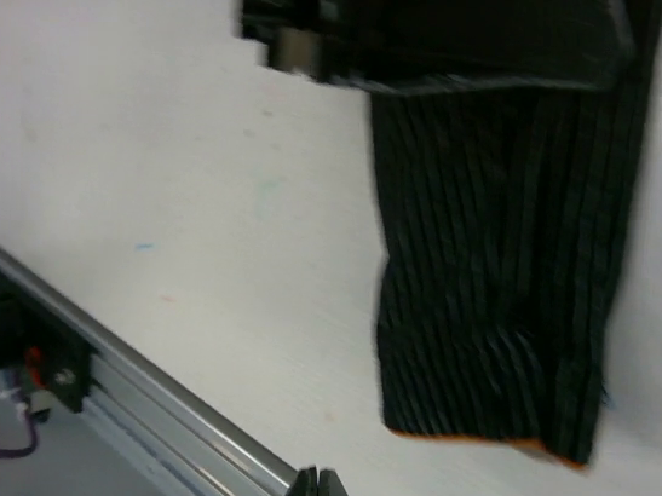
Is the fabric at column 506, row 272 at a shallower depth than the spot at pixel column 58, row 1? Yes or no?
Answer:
Yes.
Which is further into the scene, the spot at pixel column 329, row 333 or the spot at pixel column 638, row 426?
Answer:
The spot at pixel column 329, row 333.
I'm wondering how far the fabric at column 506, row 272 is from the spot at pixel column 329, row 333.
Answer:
3.8 in.
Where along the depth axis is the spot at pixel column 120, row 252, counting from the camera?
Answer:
12.8 in.
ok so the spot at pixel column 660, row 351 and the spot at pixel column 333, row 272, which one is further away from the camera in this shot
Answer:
The spot at pixel column 333, row 272.
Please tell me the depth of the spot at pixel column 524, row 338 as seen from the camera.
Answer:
6.7 in.
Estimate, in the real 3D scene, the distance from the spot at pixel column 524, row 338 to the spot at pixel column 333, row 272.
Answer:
3.5 in.
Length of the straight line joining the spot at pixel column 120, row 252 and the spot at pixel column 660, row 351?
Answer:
12.1 in.
